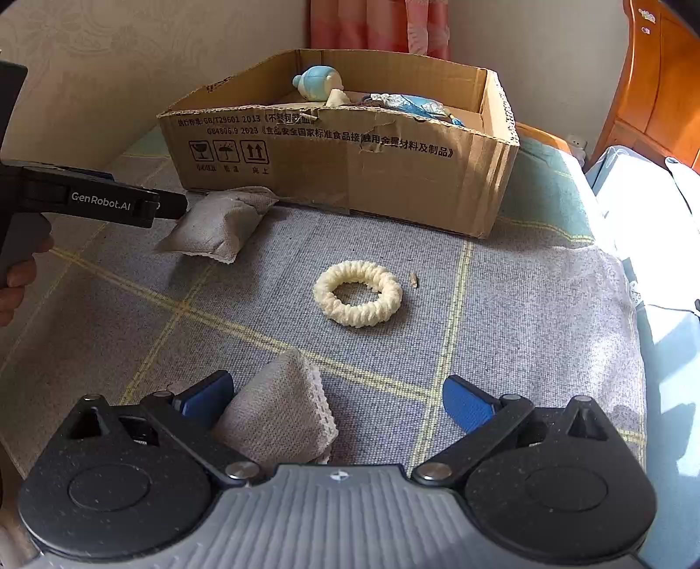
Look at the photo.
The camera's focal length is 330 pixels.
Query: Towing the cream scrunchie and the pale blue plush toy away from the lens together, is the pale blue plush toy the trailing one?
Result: no
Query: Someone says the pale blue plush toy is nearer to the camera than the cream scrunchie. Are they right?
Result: no
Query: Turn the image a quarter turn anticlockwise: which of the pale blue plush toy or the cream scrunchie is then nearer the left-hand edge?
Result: the pale blue plush toy
